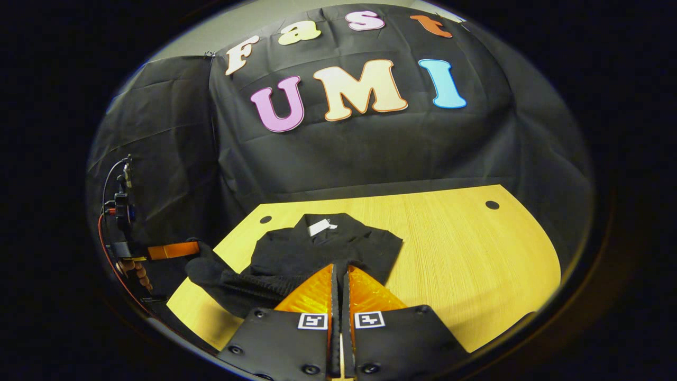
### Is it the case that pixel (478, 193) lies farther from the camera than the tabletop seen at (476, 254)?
Yes.

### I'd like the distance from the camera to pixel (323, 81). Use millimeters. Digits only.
584

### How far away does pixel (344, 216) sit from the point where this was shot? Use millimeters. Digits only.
559

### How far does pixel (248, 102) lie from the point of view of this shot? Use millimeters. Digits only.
696

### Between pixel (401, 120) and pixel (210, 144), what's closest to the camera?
pixel (401, 120)

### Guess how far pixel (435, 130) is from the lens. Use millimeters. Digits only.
597

